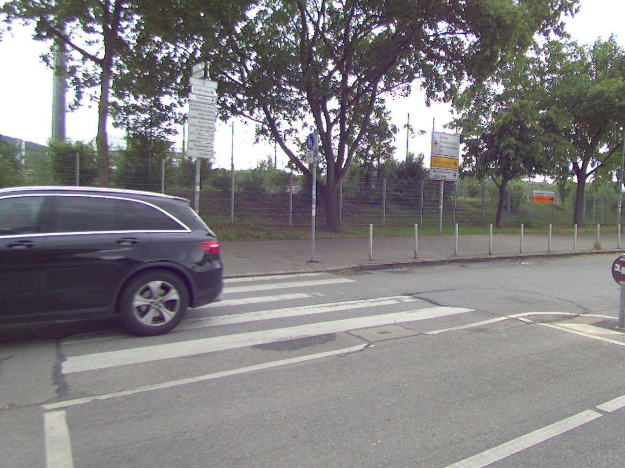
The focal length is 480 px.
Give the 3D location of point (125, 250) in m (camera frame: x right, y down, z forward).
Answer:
(-2.09, 0.17, 5.62)

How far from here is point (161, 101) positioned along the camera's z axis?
18.9 meters

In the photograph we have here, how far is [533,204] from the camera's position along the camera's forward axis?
110 feet

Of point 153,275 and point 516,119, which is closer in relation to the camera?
point 153,275

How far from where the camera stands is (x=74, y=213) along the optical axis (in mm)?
5701

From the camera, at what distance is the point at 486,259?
13282 millimetres

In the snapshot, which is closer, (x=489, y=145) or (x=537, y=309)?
(x=537, y=309)

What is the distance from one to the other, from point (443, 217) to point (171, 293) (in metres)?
21.3

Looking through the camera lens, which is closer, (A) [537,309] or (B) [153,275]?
(B) [153,275]

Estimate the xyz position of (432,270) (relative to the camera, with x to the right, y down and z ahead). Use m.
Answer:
(2.84, 0.82, 11.21)

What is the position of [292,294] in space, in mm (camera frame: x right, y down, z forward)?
(-324, 954, 8111)

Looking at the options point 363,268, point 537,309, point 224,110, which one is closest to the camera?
point 537,309

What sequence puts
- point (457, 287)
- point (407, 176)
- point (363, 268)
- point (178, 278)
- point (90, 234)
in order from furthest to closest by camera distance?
point (407, 176)
point (363, 268)
point (457, 287)
point (178, 278)
point (90, 234)

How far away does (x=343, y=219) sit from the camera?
21.5 m

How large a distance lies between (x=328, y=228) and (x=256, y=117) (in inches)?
208

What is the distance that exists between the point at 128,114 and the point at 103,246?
14094 millimetres

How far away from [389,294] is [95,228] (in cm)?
474

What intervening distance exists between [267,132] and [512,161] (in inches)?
501

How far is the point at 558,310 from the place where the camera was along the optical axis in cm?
708

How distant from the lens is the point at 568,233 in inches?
894

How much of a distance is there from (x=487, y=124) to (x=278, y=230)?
13.6 meters

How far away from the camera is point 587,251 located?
53.7 ft

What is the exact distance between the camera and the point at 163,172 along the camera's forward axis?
18.1 metres
